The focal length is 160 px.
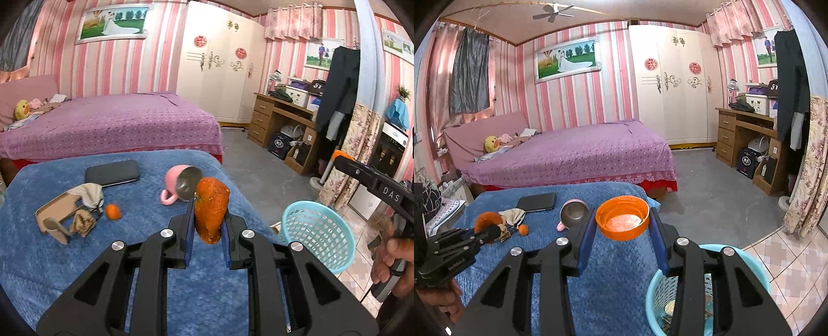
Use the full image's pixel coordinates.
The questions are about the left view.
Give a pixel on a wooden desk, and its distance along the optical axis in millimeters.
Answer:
(279,121), 2013 millimeters

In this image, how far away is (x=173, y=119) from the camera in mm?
1024

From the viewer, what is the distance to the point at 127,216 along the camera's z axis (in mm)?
285

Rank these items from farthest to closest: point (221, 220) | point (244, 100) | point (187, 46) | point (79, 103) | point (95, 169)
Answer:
point (244, 100) > point (187, 46) > point (79, 103) > point (95, 169) > point (221, 220)

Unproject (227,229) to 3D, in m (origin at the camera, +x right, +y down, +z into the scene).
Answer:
(0.011, 0.035, 0.081)

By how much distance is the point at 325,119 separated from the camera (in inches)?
45.57

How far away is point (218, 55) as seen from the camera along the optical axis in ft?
6.855

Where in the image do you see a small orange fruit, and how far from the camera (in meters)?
(113, 211), 0.267 meters

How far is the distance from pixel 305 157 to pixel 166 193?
5.666 feet

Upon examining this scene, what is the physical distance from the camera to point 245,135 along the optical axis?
255.2 centimetres

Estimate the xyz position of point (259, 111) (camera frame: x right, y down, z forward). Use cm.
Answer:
(76.9, -77.1, 215.6)

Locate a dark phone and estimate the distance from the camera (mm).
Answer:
(113,172), 366 mm

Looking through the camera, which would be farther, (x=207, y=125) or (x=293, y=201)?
(x=293, y=201)

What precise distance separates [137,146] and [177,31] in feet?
8.212

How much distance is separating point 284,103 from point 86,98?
110.11 inches

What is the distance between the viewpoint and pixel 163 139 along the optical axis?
1.024 metres

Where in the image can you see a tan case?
(55, 214)

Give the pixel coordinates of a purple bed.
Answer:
[109, 124]

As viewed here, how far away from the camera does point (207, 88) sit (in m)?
2.331

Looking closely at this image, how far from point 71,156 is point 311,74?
289.3cm

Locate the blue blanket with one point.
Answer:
[65,259]

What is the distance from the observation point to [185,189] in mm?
356

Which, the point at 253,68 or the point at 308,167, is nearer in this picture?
the point at 308,167
